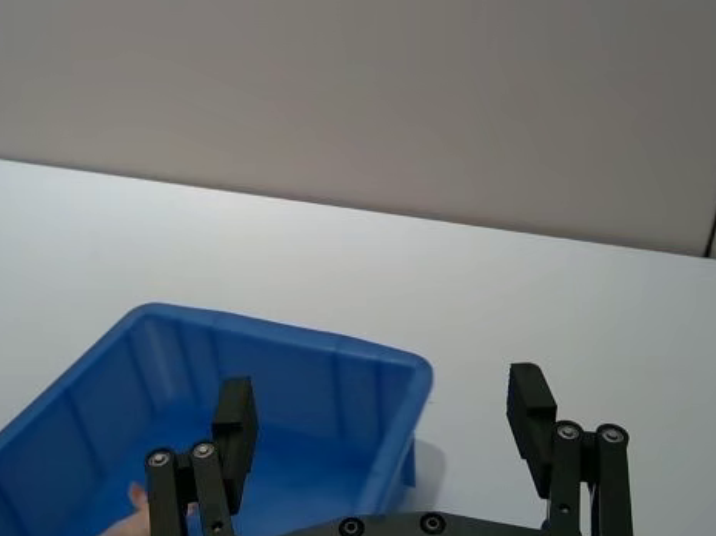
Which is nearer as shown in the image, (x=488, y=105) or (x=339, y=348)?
(x=339, y=348)

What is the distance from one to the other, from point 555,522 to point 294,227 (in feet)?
1.498

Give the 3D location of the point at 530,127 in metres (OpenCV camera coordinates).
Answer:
(0.141, -0.115, 0.488)

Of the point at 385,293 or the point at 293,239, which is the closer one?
the point at 385,293

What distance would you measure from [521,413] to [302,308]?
12.49 inches

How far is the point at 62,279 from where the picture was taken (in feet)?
1.676

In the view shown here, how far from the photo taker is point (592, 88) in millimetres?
455

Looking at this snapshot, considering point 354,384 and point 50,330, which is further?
point 50,330

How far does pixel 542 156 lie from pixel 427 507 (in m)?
0.305

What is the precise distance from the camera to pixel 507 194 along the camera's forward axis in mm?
529

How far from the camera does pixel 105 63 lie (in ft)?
1.975

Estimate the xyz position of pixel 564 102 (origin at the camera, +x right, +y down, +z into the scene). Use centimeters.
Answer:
(16.2, -13.0, 46.8)

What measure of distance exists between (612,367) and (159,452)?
12.88 inches

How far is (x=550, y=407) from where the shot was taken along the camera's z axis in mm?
152

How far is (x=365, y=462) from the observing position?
0.341 m

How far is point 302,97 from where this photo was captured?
0.548 meters

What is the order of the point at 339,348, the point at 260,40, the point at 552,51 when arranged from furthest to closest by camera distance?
the point at 260,40 → the point at 552,51 → the point at 339,348

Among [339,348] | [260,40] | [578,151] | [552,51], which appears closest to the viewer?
[339,348]

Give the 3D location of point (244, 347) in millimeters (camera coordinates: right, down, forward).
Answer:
(-62, 43, 335)

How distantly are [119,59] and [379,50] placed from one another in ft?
0.899

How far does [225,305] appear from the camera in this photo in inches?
18.54

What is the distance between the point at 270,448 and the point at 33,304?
0.849 ft

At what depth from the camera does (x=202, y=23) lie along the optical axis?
54.1cm
